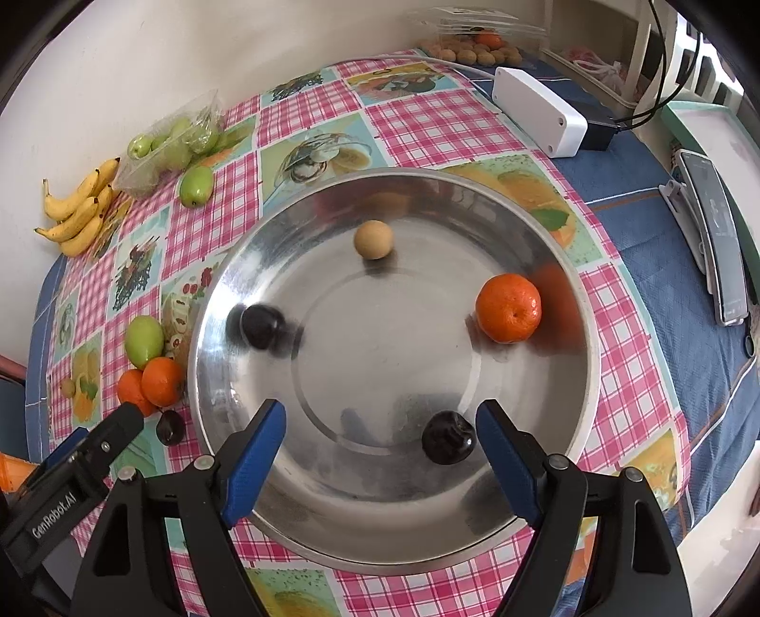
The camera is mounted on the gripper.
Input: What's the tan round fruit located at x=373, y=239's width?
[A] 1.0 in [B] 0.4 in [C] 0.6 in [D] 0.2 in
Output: A
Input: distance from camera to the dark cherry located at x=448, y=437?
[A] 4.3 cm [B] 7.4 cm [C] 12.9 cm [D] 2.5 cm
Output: C
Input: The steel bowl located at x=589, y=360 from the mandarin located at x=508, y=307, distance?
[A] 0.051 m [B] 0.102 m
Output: A
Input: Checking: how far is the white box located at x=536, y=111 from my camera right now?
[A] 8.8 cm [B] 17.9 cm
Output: B
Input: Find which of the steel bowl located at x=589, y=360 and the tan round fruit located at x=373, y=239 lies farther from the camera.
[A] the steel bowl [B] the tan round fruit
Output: B
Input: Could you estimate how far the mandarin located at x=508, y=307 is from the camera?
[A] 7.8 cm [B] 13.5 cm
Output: B
